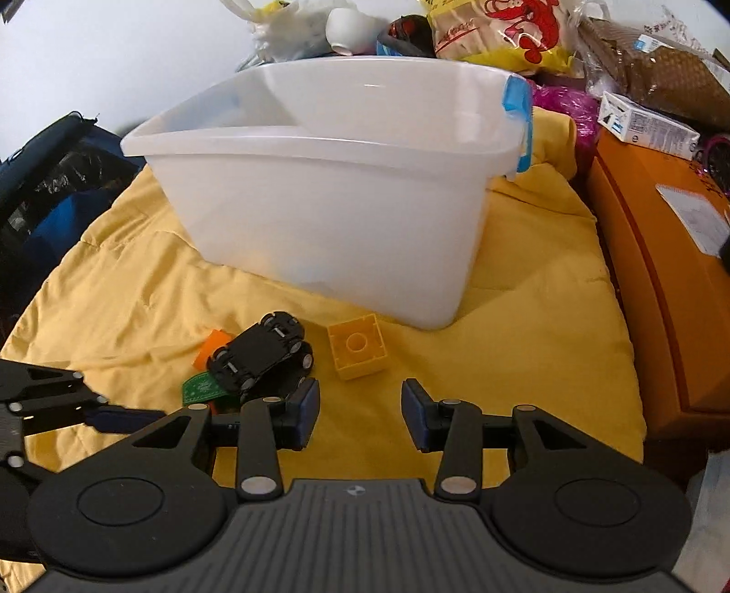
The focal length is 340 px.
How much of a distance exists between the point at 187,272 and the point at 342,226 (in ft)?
0.562

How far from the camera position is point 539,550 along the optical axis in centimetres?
3.7

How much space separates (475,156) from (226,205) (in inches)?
6.34

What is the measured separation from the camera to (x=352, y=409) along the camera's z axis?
0.188 m

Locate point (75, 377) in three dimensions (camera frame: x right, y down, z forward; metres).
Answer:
(-0.171, 0.041, 0.144)

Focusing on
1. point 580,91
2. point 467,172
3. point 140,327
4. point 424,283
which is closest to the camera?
point 467,172

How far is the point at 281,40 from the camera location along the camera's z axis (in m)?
0.421

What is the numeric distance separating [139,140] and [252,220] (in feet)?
0.331

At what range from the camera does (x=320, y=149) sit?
0.124 meters

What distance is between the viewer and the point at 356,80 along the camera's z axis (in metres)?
0.248

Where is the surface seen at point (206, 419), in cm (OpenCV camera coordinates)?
(-4.0, 2.9, 7.7)

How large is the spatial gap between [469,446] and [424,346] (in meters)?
0.138

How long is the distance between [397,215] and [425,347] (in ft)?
0.293

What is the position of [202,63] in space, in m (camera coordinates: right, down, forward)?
(-0.386, -0.584, 0.589)

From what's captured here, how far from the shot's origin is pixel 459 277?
0.593 feet

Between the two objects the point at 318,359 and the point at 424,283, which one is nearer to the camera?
the point at 424,283

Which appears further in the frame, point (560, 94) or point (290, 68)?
point (560, 94)

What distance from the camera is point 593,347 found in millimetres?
187

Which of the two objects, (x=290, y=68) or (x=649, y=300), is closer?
(x=649, y=300)

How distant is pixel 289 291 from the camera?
24.5 cm

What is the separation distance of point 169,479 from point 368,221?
14.1cm

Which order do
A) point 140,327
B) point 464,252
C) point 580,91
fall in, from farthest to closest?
1. point 580,91
2. point 140,327
3. point 464,252

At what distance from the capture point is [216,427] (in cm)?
8.0
